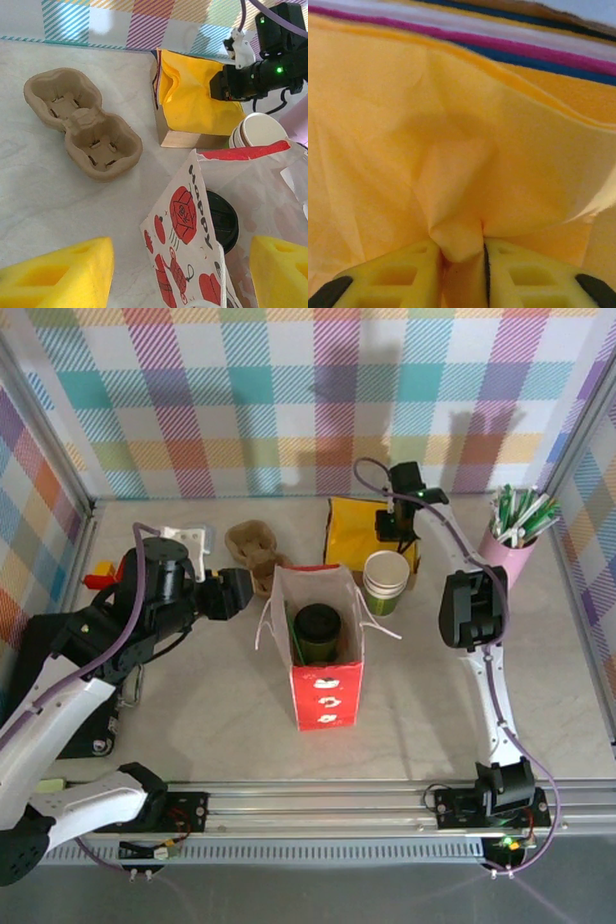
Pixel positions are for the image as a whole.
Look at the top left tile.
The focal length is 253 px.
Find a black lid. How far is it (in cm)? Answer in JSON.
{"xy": [224, 219], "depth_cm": 32.1}
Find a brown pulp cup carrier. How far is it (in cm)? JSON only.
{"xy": [83, 122], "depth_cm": 39.6}
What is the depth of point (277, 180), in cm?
29.0
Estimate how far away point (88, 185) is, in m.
0.412
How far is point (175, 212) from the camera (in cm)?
25.7
